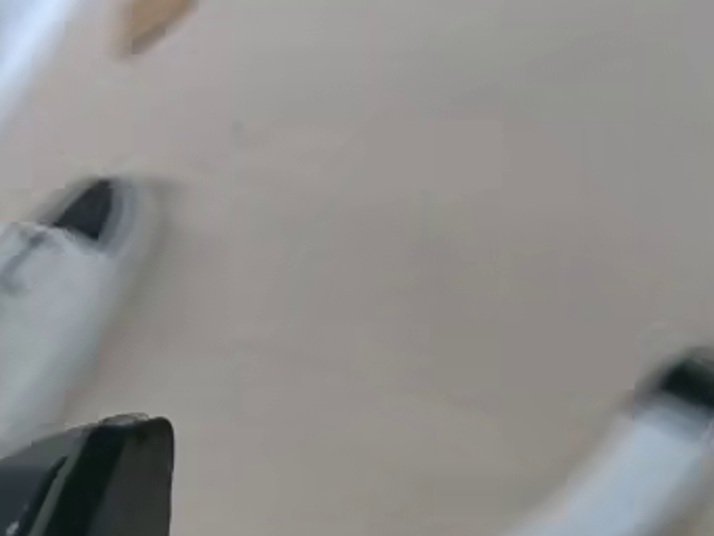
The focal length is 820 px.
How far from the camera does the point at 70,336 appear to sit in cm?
40.2

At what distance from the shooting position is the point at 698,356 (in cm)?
20.2

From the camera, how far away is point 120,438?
3.11 inches

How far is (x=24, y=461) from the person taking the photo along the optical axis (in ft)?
0.242

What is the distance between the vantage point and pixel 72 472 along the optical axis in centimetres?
7.1

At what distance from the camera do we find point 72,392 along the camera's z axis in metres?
0.372

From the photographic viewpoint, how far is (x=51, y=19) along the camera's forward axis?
2.537 feet

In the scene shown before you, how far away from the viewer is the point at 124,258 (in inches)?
16.53

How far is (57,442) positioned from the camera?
0.077 metres
